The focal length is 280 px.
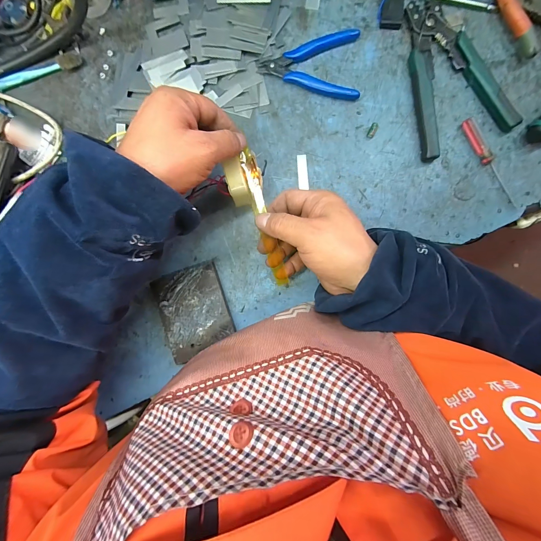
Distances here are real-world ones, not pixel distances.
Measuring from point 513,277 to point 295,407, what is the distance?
51.85 inches

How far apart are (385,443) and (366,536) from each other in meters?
0.042

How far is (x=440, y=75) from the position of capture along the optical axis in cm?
31.9

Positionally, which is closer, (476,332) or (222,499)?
(222,499)

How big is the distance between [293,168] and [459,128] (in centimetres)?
20.5

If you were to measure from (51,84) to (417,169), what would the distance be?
1.580 ft

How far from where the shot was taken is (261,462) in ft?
0.527

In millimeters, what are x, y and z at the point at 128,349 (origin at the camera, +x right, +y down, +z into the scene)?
(-180, 98, 357)

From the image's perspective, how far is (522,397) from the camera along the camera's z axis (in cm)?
15.5

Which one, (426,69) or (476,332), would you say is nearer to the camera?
(476,332)

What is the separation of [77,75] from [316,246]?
388mm

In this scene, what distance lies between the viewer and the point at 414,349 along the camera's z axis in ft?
0.699

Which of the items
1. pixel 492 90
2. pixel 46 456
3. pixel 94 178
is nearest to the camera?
pixel 94 178

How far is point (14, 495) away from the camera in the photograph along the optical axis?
0.190 m

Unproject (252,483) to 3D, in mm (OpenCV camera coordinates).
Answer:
(-9, 108, 145)

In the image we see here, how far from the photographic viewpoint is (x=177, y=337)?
1.113 feet

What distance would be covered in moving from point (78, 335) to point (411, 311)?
0.871 feet

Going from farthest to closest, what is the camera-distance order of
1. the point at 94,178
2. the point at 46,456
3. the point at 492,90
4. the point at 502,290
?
the point at 492,90 > the point at 502,290 > the point at 46,456 > the point at 94,178

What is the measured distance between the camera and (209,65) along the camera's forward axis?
1.090ft

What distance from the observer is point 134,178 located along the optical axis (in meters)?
0.185

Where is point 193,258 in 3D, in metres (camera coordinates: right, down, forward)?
(-0.096, -0.016, 0.349)

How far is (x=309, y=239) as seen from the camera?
23.9 cm
